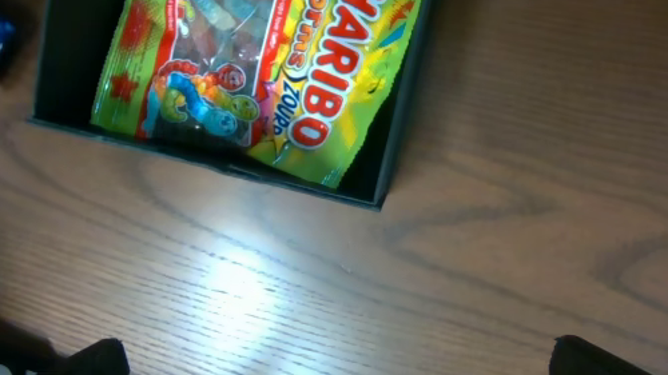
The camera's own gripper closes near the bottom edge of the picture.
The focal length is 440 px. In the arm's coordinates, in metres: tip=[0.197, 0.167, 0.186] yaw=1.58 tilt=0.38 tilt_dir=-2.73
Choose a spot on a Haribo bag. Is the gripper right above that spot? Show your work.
Haribo bag: pixel (265, 62)
Spot straight below the gripper: (379, 240)
Offset right in the image ≈ -0.071 m
Offset up in the image ≈ 0.113 m
Image right, in the arm's axes = (cos(yaw), sin(yaw)) = (cos(1.58), sin(1.58)) = (-0.009, 1.000)
Image up, in the arm's axes = (-sin(yaw), cos(yaw)) = (-1.000, -0.009)
Move = offset right * image right + offset up * image up = -0.071 * (-0.009, 1.000) + 0.113 * (-1.000, -0.009) = (-0.112, -0.072) m
New position = tip + move = (0.197, 0.167) + (-0.112, -0.072) = (0.085, 0.095) m
Distance to move = sqrt((-0.112)^2 + (-0.072)^2) = 0.133 m
Lined up (within 0.02 m)? 0.133 >= 0.02, so no
